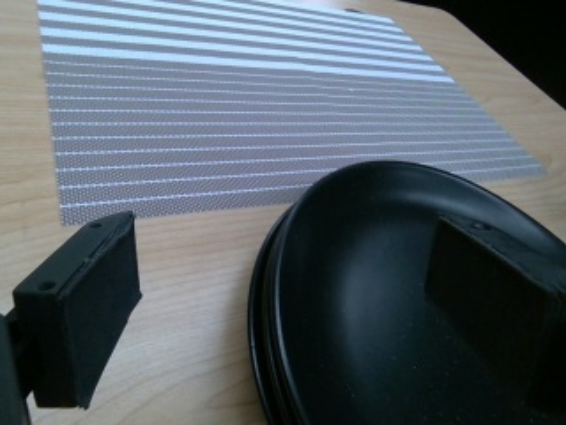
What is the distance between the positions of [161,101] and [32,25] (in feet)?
0.38

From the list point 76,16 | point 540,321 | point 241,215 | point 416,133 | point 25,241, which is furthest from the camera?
point 416,133

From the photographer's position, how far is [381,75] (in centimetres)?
42.7

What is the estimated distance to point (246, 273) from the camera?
207 mm

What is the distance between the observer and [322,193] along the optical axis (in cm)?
19.9

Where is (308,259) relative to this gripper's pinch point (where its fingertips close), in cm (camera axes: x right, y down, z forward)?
(1.2, 1.5, 7.3)

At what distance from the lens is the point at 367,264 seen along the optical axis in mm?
208

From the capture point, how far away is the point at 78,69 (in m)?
0.26

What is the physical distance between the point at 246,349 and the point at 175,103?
0.594 feet

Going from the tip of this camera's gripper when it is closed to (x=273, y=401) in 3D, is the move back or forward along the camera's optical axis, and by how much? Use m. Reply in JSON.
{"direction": "forward", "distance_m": 0.027}

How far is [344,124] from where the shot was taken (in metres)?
0.34

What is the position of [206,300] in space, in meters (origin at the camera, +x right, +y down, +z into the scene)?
(-0.039, 0.044, 0.189)

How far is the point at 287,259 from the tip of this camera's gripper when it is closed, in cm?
5.6

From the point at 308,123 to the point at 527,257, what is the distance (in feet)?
0.83

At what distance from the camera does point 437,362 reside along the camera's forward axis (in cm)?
19.4

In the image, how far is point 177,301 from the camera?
0.599 feet

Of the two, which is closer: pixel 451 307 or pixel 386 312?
pixel 451 307

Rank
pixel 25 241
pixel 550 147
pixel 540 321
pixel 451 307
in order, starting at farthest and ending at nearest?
pixel 550 147
pixel 25 241
pixel 451 307
pixel 540 321

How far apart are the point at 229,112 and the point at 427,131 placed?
0.668 ft

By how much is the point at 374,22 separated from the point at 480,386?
47.2 centimetres

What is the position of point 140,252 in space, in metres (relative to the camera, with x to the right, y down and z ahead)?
(-0.073, 0.020, 0.191)

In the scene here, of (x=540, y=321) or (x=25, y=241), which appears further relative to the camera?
(x=25, y=241)

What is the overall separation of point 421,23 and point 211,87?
1.415ft

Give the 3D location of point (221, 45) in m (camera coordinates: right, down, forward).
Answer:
(-0.056, -0.153, 0.346)

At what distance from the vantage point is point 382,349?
0.19 meters

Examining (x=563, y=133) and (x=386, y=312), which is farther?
(x=563, y=133)

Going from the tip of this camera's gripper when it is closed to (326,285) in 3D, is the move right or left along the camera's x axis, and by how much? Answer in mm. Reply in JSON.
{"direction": "right", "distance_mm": 21}
